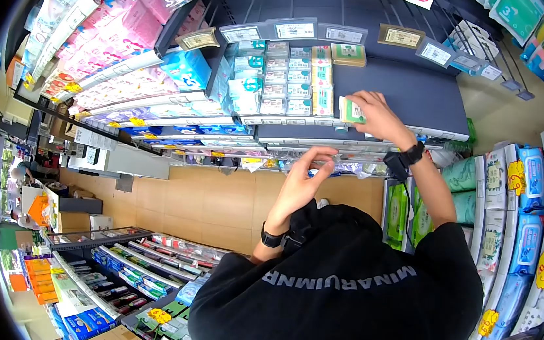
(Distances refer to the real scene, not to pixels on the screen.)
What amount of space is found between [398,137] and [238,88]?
0.49 meters

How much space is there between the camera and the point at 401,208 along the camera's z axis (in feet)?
3.69

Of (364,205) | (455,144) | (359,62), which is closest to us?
(359,62)

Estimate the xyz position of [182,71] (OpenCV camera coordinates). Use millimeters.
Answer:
(-211, -227, 396)

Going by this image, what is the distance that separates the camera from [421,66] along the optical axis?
55.2 centimetres

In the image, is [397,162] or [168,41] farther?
[397,162]

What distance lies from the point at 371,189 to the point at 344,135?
2.959ft

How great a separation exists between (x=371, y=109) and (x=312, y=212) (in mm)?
369

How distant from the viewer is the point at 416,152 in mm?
352

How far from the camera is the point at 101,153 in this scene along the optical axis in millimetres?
1142

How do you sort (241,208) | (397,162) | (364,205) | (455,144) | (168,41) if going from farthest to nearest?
(241,208) → (364,205) → (455,144) → (397,162) → (168,41)

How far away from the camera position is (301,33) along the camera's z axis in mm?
274

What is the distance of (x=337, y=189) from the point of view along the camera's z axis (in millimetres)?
1506

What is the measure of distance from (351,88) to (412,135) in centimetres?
32.4

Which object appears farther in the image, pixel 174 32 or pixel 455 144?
pixel 455 144

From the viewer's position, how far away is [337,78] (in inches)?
24.43

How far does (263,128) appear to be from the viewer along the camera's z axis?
0.90 meters

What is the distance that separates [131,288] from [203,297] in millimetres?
973

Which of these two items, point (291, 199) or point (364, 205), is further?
point (364, 205)

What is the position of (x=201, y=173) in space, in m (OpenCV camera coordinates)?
(-0.632, 0.027, 1.739)

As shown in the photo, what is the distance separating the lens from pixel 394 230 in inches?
47.29

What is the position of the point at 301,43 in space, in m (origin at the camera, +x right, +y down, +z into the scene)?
(0.100, -0.455, 0.620)

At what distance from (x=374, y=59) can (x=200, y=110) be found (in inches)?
25.30
